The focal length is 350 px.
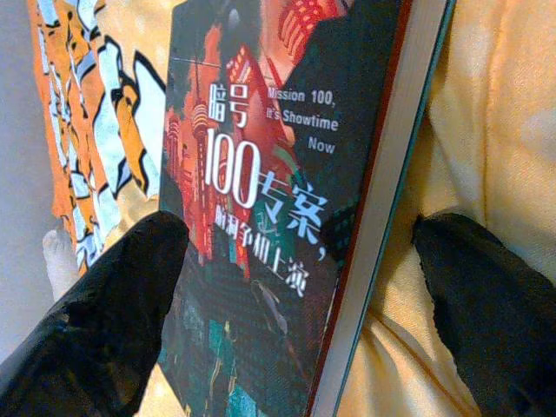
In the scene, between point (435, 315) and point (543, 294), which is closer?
point (543, 294)

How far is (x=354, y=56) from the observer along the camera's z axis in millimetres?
81

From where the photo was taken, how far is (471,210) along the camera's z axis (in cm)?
9.4

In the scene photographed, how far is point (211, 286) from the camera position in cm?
16.5

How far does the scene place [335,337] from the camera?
0.334ft

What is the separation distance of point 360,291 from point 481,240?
34 mm

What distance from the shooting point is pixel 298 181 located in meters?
0.10

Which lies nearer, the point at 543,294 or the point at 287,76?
the point at 543,294

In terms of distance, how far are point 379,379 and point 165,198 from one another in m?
0.15

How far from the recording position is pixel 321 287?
3.89 inches

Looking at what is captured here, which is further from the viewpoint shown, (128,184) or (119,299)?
(128,184)

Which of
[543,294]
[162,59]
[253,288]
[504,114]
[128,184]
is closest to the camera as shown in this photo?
[543,294]

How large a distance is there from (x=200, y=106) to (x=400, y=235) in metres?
0.10

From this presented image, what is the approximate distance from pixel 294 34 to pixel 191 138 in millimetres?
89

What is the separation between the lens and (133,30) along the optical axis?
0.823ft

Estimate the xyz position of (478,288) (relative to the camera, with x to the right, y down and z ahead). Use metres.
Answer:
(0.044, 0.017, 0.074)

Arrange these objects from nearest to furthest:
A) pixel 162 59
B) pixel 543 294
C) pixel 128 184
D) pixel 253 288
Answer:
pixel 543 294 < pixel 253 288 < pixel 162 59 < pixel 128 184

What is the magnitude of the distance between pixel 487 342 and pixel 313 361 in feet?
0.17

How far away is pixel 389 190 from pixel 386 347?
0.187 feet

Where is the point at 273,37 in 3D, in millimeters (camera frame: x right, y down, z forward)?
(0, -52, 106)

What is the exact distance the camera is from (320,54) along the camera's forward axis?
8.7cm

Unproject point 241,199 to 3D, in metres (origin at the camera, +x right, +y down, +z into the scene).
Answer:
(-0.012, -0.003, 0.133)

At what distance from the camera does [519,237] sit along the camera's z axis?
8.7 centimetres
